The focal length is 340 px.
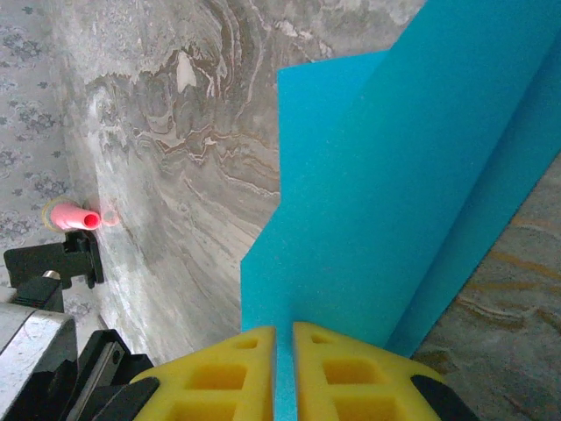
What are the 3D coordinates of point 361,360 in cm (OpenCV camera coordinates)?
(1.6, 3.1, 7.0)

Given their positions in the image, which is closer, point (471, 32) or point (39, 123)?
point (471, 32)

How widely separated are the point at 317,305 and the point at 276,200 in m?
0.045

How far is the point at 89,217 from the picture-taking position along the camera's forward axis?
0.419 m

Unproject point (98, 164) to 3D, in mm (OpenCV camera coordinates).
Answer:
(-196, -50, 364)

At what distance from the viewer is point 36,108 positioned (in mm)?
563

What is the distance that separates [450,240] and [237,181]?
3.49 inches

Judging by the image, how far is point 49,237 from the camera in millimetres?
591

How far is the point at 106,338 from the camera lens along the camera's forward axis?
165 mm

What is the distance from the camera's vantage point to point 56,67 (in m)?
0.482

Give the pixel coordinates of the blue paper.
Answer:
(394, 202)

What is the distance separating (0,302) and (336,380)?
9.5cm

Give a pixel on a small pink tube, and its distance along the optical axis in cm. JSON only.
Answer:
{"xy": [74, 217], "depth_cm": 42.9}

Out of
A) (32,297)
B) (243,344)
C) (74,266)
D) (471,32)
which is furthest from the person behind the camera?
(74,266)

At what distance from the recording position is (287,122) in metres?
0.104

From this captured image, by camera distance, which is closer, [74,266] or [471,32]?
[471,32]

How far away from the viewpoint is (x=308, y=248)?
0.085 m

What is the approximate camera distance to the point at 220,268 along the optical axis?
16.8cm

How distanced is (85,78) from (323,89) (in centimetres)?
34.1
